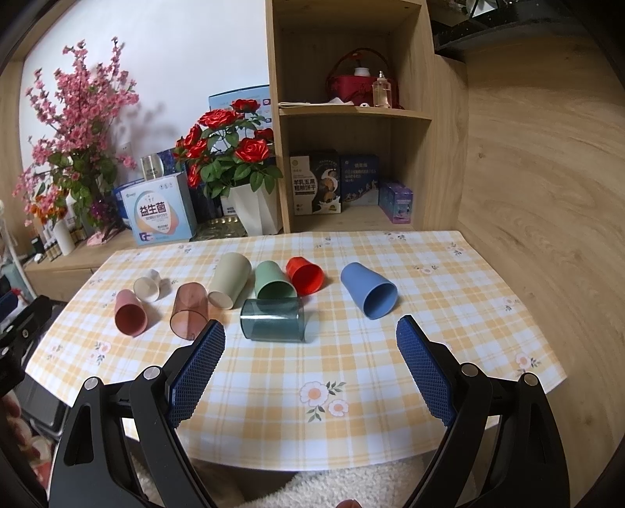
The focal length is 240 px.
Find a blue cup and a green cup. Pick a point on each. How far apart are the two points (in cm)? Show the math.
Blue cup: at (361, 283), depth ≈ 40.1 cm
Green cup: at (272, 283), depth ≈ 43.8 cm
Offset across the image ≈ 15.5 cm
Depth offset = 43.8 - 40.1 = 3.7 cm
Distance = √(offset across the image² + depth offset²) = √(15.5² + 3.7²) = 15.9 cm
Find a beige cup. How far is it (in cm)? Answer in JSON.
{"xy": [233, 270], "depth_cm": 45.7}
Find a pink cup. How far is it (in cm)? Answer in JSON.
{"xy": [131, 318], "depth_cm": 39.1}
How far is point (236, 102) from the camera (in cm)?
52.9
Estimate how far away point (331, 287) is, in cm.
49.0
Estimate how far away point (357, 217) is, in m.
0.850
